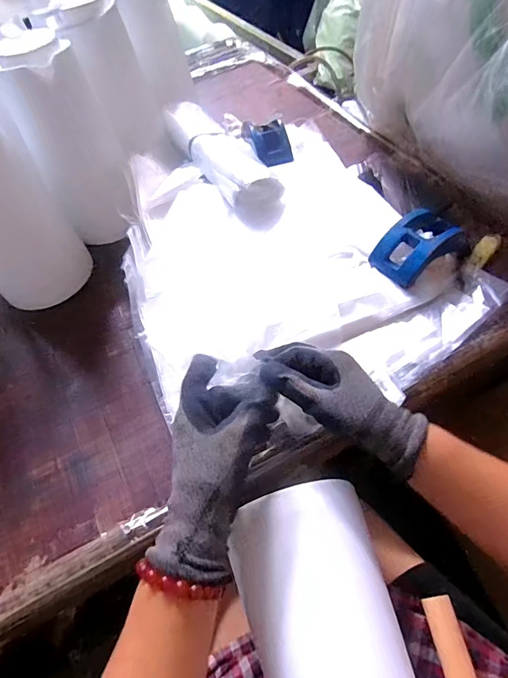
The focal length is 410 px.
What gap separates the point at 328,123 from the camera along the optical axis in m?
0.757

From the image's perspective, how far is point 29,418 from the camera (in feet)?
1.532

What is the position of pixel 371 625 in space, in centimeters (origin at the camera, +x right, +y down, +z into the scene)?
(8.8, 21.6, 31.1)

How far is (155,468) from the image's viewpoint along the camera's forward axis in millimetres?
416

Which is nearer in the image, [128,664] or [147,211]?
[128,664]

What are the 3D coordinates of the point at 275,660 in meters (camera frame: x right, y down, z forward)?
(0.016, 0.241, 0.310)

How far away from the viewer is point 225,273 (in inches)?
20.87

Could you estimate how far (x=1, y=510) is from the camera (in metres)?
0.408

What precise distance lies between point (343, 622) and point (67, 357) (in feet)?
1.338

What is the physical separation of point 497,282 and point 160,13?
670 mm

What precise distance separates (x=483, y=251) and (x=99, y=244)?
21.28 inches

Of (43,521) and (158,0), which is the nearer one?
(43,521)

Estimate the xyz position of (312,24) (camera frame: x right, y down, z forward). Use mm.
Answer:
(291, -1567, 2053)

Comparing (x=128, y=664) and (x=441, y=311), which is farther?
(x=441, y=311)

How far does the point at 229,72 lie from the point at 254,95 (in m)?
0.123

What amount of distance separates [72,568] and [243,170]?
0.502 meters

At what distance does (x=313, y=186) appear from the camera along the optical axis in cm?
62.6

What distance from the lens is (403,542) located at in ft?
1.478

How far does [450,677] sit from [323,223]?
49.2cm

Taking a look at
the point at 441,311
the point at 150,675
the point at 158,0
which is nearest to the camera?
the point at 150,675

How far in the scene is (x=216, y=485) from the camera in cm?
29.8

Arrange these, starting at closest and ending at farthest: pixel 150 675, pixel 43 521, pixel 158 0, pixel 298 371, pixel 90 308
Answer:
pixel 150 675, pixel 298 371, pixel 43 521, pixel 90 308, pixel 158 0

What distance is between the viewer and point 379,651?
306 millimetres
